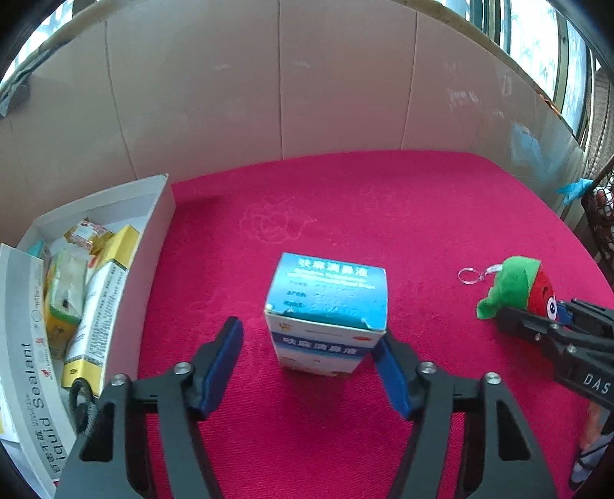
Question: Give me the depth of pixel <474, 284>.
Answer: Pixel <474, 284> sits about 146 mm away.

Question: Give me the depth of pixel <271, 247>.
Answer: Pixel <271, 247> sits about 168 mm away.

Question: Give me the depth of pixel <254, 346>.
Answer: Pixel <254, 346> sits about 119 mm away.

